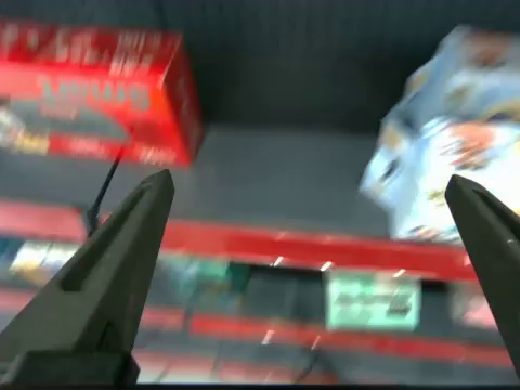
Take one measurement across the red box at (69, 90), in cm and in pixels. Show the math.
Real size ≈ 14.0 cm
Endpoints: (64, 155), (75, 27)
Apparent size = sqrt((75 - 64)^2 + (155 - 27)^2) = 128 px
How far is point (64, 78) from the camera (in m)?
0.316
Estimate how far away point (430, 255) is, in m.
0.353
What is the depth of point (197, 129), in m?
0.408
